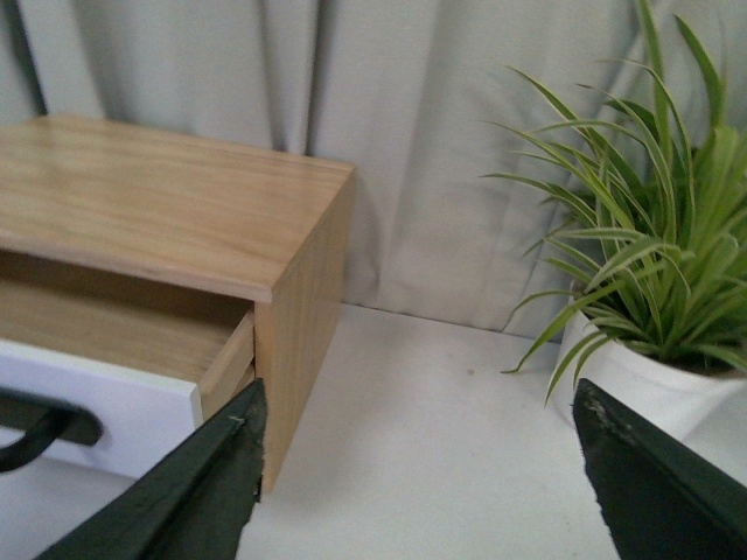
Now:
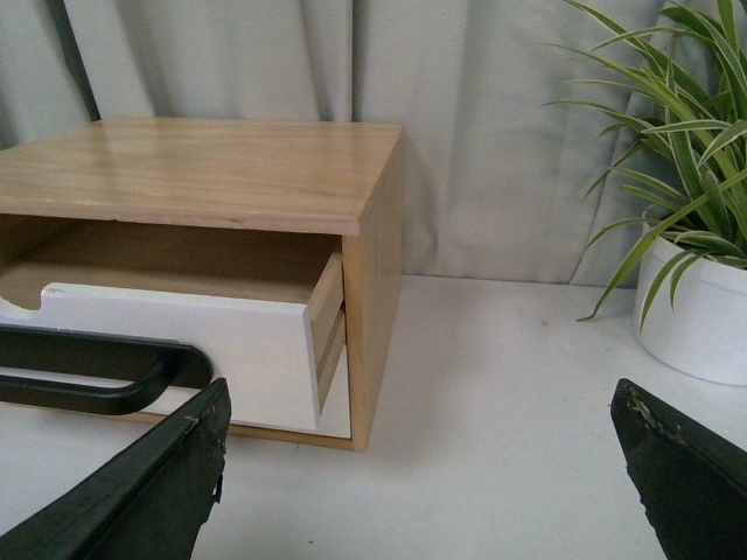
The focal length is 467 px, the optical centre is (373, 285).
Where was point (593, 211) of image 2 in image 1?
[529, 271]
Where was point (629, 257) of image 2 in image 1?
[555, 321]
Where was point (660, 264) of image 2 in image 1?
[578, 336]
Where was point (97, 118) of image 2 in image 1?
[41, 111]
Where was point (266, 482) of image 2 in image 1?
hidden
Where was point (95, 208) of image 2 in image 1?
[8, 238]
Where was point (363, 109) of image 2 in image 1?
[317, 143]
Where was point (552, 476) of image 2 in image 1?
[444, 535]
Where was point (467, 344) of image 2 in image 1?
[392, 387]
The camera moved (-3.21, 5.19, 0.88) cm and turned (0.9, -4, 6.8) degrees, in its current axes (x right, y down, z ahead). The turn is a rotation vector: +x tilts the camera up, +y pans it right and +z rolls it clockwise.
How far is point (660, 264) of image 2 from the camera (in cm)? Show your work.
Match in image 1: (578, 336)
Lens distortion: small
Without the rotation = (578, 336) rotated by (-0.9, 4, -6.8) degrees = (624, 318)
Parallax in y = 318 - 264 = 54 px
Pixels from centre = 318 - 285 = 33 px
Depth = (focal length * move down - pixels from centre * move ahead) / parallax = (467 * 5.19 - 33 * 0.88) / 54 = (2423.73 - 29.04) / 54 = 2394.69 / 54 = 44.3 cm
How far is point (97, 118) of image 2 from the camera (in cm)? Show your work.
Match in image 1: (41, 111)
Lens distortion: small
Without the rotation = (41, 111) rotated by (-0.9, 4, -6.8) degrees = (73, 164)
Parallax in y = 164 - 118 = 46 px
Pixels from centre = 164 - 285 = -121 px
Depth = (focal length * move down - pixels from centre * move ahead) / parallax = (467 * 5.19 - (-121) * 0.88) / 46 = (2423.73 - (-106.48)) / 46 = 2530.21 / 46 = 55.0 cm
